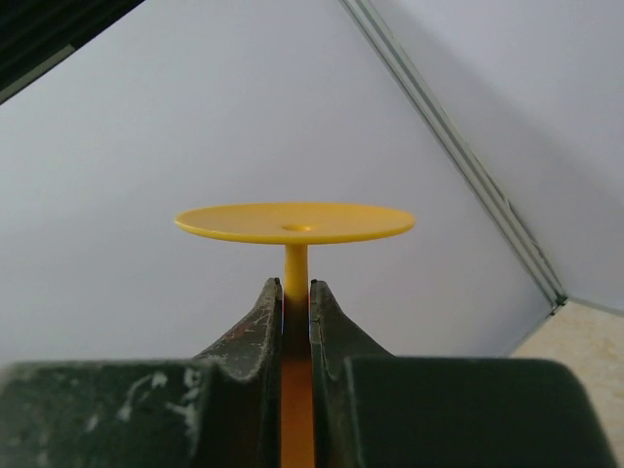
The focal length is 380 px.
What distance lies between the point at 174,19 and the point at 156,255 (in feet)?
1.333

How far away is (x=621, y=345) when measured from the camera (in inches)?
24.19

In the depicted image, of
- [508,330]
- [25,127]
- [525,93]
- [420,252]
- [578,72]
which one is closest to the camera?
[578,72]

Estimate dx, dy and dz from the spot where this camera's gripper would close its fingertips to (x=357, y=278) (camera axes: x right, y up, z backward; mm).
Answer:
(93, -61, -603)

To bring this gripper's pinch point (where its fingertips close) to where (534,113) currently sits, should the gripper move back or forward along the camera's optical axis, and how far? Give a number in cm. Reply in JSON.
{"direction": "forward", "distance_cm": 40.7}

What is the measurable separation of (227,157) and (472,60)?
1.403 ft

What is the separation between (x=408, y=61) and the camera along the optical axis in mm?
697

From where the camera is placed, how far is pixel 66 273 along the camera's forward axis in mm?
652

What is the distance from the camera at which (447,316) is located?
794 millimetres

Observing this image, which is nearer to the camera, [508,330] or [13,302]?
[13,302]

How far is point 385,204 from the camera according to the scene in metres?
0.745

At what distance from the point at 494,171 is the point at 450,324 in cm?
32.2

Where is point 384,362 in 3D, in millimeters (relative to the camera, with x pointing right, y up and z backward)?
(7, -11, -34)

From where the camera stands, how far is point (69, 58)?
620 millimetres

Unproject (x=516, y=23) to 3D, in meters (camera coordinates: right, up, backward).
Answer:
(0.259, 0.270, -0.479)

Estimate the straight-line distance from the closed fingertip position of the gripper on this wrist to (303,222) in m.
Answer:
0.032

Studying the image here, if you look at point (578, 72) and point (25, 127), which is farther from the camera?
point (25, 127)

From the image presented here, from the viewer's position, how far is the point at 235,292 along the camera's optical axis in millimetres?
702

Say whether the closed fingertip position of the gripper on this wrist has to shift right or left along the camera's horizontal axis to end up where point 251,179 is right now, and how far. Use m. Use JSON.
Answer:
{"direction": "left", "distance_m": 0.106}

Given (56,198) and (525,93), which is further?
(56,198)

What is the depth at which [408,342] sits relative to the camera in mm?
785

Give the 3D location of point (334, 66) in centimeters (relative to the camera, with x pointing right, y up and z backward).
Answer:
(4.2, 31.2, -69.7)

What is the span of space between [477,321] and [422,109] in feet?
1.482

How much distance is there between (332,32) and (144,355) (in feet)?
2.224

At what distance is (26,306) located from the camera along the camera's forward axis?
64.5cm

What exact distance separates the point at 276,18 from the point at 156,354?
2.098 ft

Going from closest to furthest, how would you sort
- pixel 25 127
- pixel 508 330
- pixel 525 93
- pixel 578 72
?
1. pixel 578 72
2. pixel 525 93
3. pixel 25 127
4. pixel 508 330
